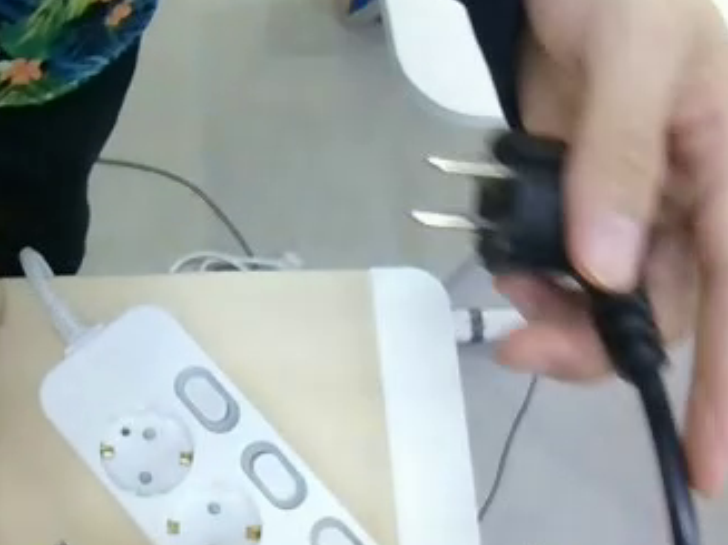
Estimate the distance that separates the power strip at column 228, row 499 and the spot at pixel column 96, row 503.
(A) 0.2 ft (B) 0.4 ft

(A) 0.2 ft

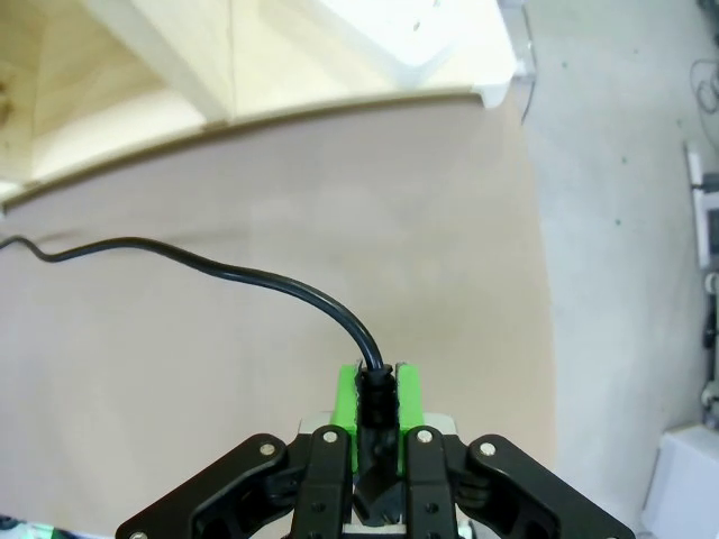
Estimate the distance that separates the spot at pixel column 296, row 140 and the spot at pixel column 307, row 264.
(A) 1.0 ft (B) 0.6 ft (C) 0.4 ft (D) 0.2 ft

(C) 0.4 ft

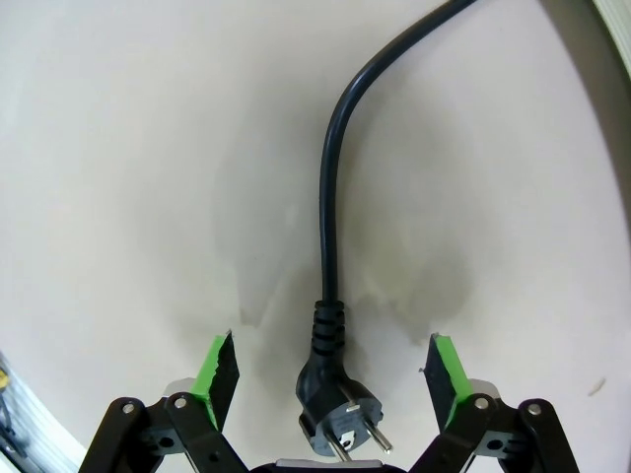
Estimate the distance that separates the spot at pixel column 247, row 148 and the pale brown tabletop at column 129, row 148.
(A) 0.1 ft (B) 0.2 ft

(B) 0.2 ft

